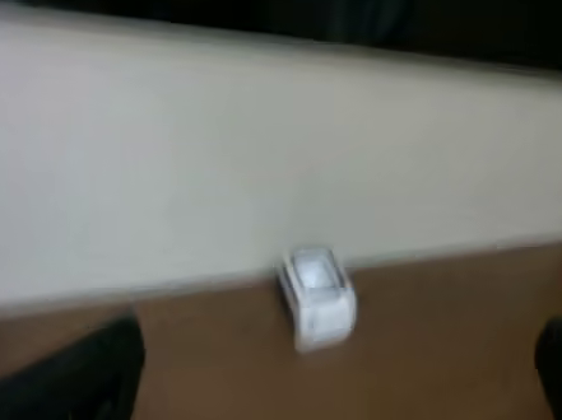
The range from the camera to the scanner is 23.4 inches.
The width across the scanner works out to 4.1 inches.
